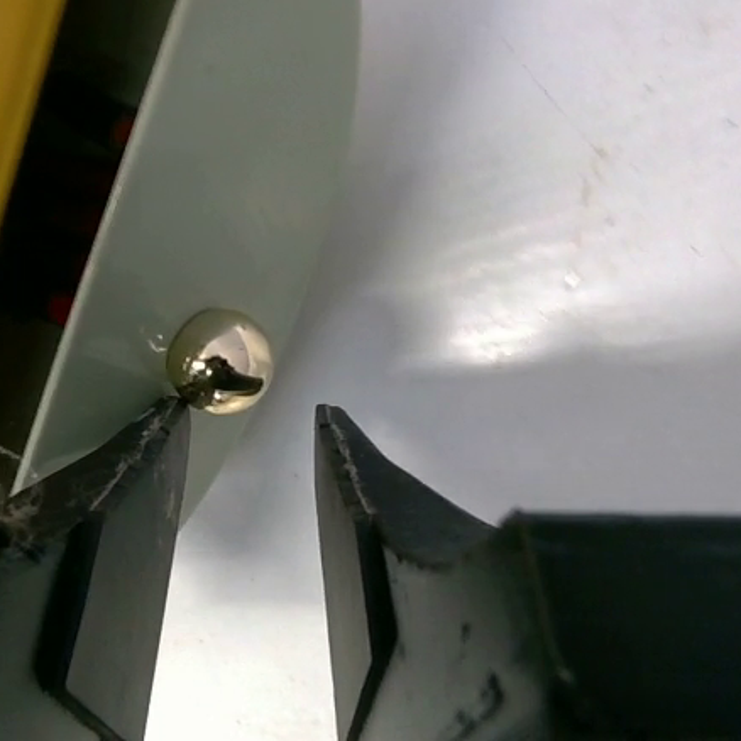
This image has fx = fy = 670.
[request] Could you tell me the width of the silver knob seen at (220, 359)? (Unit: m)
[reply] 0.022 m
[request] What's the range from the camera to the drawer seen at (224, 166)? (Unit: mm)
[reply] 118 mm
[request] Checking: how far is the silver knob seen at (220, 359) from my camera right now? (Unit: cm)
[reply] 13.1 cm
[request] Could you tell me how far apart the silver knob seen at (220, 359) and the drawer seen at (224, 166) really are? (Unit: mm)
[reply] 37 mm
